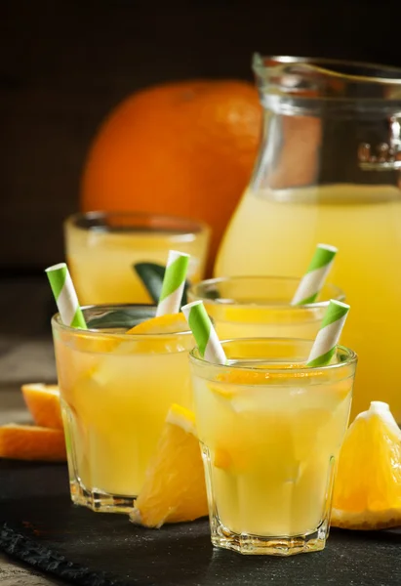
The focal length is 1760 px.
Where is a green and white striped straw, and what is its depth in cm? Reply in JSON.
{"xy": [65, 296], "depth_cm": 61.7}
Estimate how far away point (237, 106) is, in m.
0.912
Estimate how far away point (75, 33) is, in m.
1.051
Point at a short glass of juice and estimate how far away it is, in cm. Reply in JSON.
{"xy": [270, 441], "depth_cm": 56.7}
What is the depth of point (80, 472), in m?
0.631
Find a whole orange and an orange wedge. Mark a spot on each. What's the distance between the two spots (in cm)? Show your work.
Whole orange: pixel (177, 152), depth ~ 92.0 cm
Orange wedge: pixel (174, 476), depth ~ 60.4 cm
Difference in the image plane ~ 13.6 cm
Depth difference = 92.0 - 60.4 = 31.6 cm
Straight-line distance = sqrt(difference in the image plane**2 + depth difference**2) = sqrt(13.6**2 + 31.6**2) = 34.4 cm
